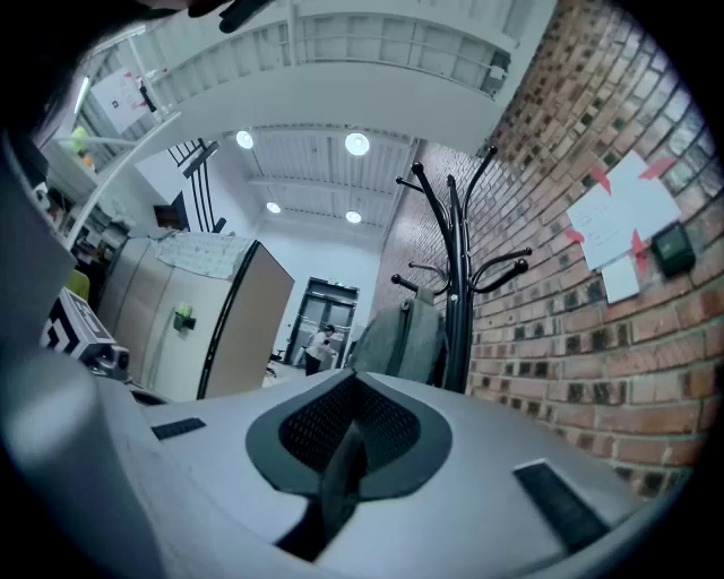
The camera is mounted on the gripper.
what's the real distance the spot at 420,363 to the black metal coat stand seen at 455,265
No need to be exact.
About 22 cm.
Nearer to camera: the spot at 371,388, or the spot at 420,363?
The spot at 371,388.
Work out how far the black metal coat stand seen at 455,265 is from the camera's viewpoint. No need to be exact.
About 31 cm.
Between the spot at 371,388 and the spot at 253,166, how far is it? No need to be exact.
About 603 cm.
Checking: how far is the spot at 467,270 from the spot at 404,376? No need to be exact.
About 25 cm.
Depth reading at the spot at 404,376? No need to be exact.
About 16 cm.
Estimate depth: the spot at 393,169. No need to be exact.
About 359 cm.
